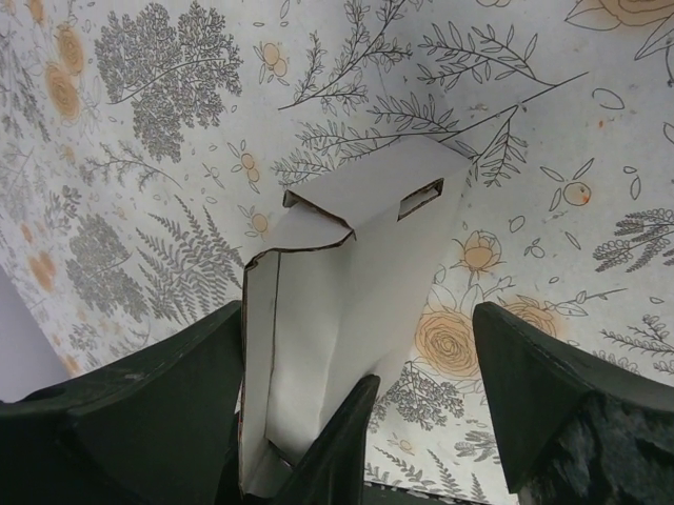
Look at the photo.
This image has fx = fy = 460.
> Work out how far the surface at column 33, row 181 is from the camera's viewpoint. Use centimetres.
44.3 centimetres.
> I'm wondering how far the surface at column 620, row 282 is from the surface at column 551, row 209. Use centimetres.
3.7 centimetres.
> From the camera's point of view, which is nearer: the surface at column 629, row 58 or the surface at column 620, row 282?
The surface at column 629, row 58.
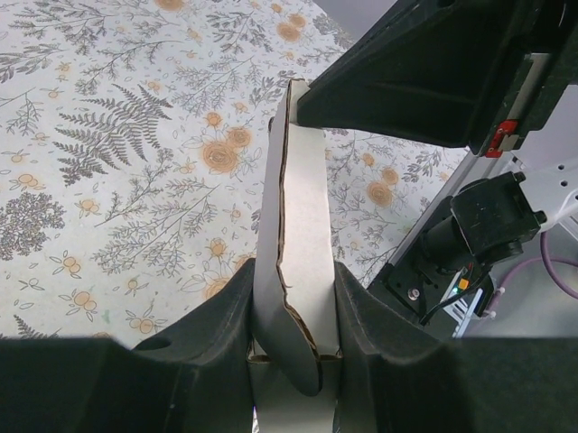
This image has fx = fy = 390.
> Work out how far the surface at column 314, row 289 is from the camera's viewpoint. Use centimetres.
11.6 centimetres.
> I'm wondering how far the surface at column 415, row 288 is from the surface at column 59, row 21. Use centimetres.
54.3 centimetres.
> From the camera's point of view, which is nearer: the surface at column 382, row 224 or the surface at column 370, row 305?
The surface at column 370, row 305.
